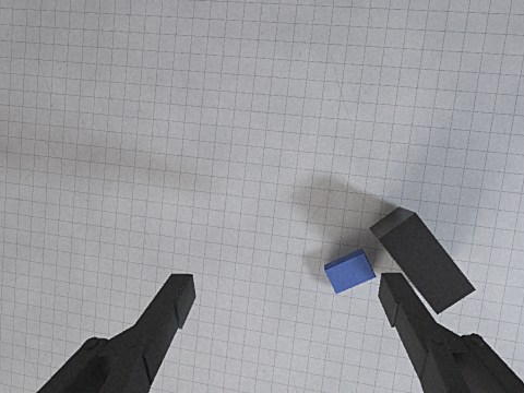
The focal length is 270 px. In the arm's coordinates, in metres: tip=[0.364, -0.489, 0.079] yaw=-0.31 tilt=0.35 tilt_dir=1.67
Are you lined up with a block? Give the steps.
Block: pixel (349, 271)
Where the gripper would land: (303, 244)
Error right in the picture ~ 0.038 m
Error up in the picture ~ -0.018 m
Picture right, in the arm's axes = (cos(yaw), sin(yaw)) = (cos(-0.31), sin(-0.31)) = (0.952, -0.305)
Picture up, in the arm's axes = (-sin(yaw), cos(yaw)) = (0.305, 0.952)
Move = error right * picture right + error up * picture up = 0.038 * (0.952, -0.305) + (-0.018) * (0.305, 0.952) = (0.031, -0.029) m
Target = tip + move = (0.364, -0.489) + (0.031, -0.029) = (0.395, -0.518) m
Distance to move = sqrt(0.031**2 + (-0.029)**2) = 0.042 m
Lined up (within 0.02 m)? 0.042 >= 0.02, so no
